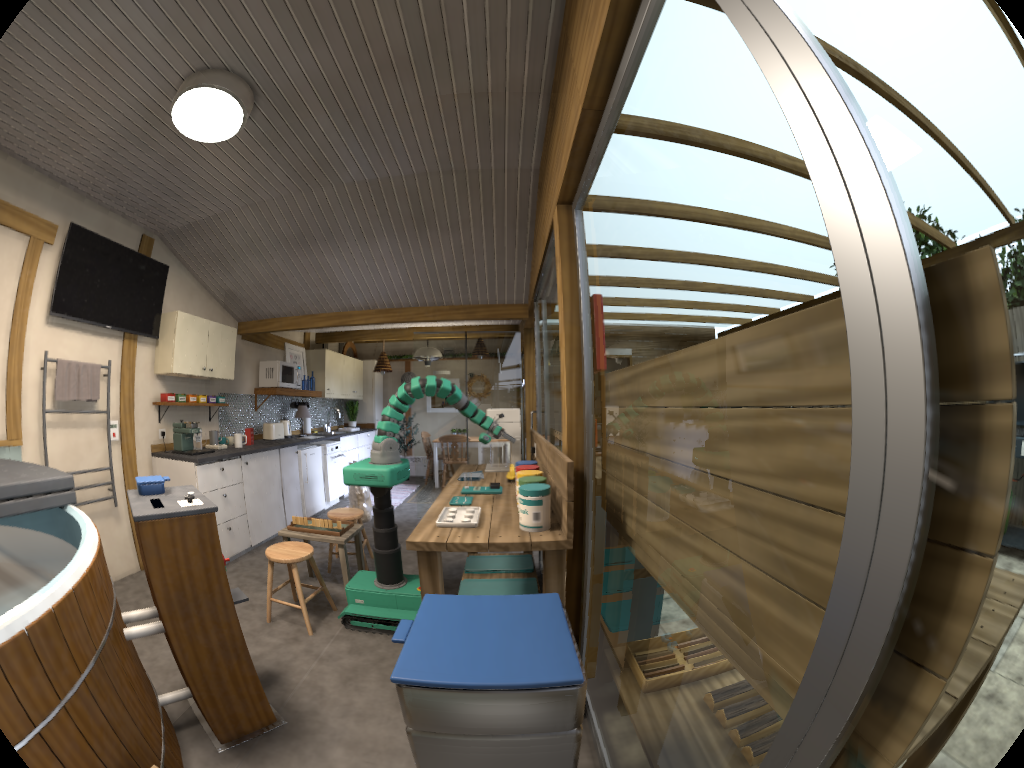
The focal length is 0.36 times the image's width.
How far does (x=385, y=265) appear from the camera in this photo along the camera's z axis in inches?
103.54

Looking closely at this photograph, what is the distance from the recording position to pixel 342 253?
2458 millimetres

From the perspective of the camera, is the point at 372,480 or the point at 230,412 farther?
the point at 230,412

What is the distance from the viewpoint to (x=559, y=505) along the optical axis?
117.5cm

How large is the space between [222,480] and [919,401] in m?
3.297

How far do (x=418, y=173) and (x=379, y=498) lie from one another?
1847mm

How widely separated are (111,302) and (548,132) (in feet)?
9.675

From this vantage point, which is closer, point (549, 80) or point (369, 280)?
point (549, 80)

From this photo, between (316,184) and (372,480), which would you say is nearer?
(372,480)

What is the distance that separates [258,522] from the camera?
256.5cm

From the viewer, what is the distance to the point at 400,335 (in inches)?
195.44

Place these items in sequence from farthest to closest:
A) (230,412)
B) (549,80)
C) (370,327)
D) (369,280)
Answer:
(370,327) → (230,412) → (369,280) → (549,80)

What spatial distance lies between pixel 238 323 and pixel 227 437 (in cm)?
120.2

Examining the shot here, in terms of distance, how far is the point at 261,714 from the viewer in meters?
0.765

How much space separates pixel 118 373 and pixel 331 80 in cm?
243.6

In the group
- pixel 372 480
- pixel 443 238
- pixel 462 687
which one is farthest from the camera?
pixel 443 238

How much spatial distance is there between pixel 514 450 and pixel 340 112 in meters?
2.063

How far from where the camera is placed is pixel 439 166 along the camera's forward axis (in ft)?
6.046

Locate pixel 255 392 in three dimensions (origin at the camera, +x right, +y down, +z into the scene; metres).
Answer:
(-2.832, 0.094, 3.435)

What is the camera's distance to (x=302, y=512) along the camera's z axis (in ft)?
11.028

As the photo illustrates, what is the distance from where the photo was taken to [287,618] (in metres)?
1.594

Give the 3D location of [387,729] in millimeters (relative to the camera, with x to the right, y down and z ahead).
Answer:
(-475, 1317, 925)

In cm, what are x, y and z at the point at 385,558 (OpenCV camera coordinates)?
(-68.4, 94.4, 178.2)
